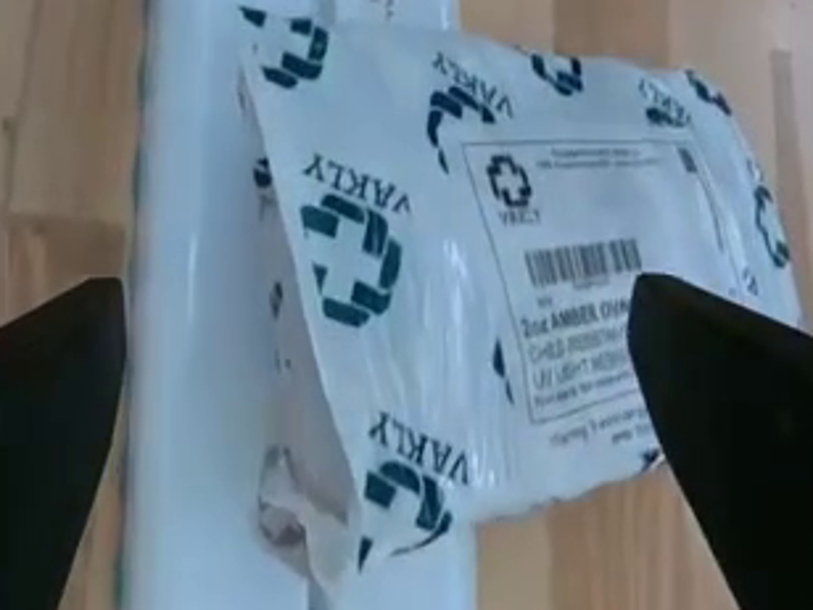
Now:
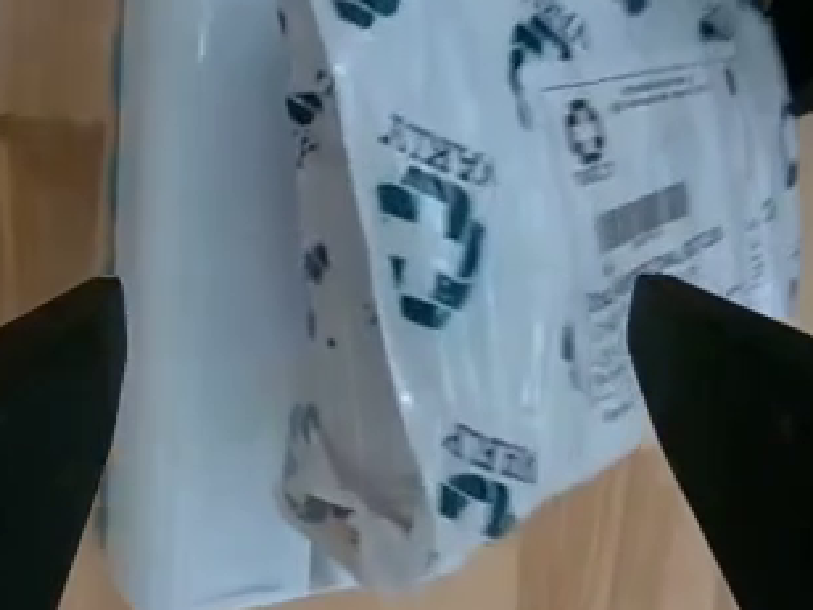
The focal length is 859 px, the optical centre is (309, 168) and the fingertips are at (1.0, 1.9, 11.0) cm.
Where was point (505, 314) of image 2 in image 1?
[428, 322]
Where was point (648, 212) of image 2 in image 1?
[590, 259]
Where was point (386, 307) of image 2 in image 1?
[311, 307]
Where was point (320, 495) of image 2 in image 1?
[275, 502]
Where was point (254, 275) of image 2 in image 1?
[239, 334]
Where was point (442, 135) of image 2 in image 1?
[360, 172]
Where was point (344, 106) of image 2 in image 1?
[270, 146]
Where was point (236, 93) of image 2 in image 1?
[220, 175]
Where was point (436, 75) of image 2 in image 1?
[356, 126]
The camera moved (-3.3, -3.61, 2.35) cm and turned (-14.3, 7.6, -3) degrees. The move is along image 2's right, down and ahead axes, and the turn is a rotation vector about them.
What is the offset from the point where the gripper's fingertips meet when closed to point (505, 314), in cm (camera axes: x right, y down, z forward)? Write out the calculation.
Match in image 1: (428, 322)
Lens distortion: small
Corrected for the turn = (428, 322) rotated by (14.3, -7.6, 3) degrees = (309, 108)
Parallax in y = 108 − 314 = -206 px
Pixels from centre = 108 − 168 = -60 px
Depth = (focal length × move down − pixels from centre × move ahead) ÷ parallax = (859 × (-3.61) − (-60) × 2.35) ÷ (-206) = (-3100.99 − (-141)) ÷ (-206) = -2959.99 ÷ (-206) = 14.4 cm
Right of the camera = (x − centre x) × depth ÷ focal length = (505 − 309) × 14.4 ÷ 859 = 3.3 cm
Down from the camera = (y − centre y) × depth ÷ focal length = (314 − 168) × 14.4 ÷ 859 = 2.4 cm
Offset = (right, down, depth) − fingertips = (3.3, 2.4, 14.4) − (1.0, 1.9, 11.0) = (2.3, 0.5, 3.4) cm
Is that point where the fingertips would close? no
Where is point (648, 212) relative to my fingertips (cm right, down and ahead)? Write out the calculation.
Match in image 1: (590, 259)
Lens distortion: small
Corrected for the turn = (590, 259) rotated by (14.3, -7.6, 3) degrees = (469, 55)
Parallax in x = 469 − 648 = -179 px
Pixels from centre = 469 − 309 = 160 px
Depth = (focal length × move right − pixels from centre × move ahead) ÷ parallax = (859 × (-3.3) − 160 × 2.35) ÷ (-179) = (-2834.7 − 376) ÷ (-179) = -3210.7 ÷ (-179) = 17.9 cm
Right of the camera = (x − centre x) × depth ÷ focal length = (648 − 309) × 17.9 ÷ 859 = 7.1 cm
Down from the camera = (y − centre y) × depth ÷ focal length = (212 − 168) × 17.9 ÷ 859 = 0.9 cm
Offset = (right, down, depth) − fingertips = (7.1, 0.9, 17.9) − (1.0, 1.9, 11.0) = (6.1, -1.0, 6.9) cm
Is that point where the fingertips would close? no
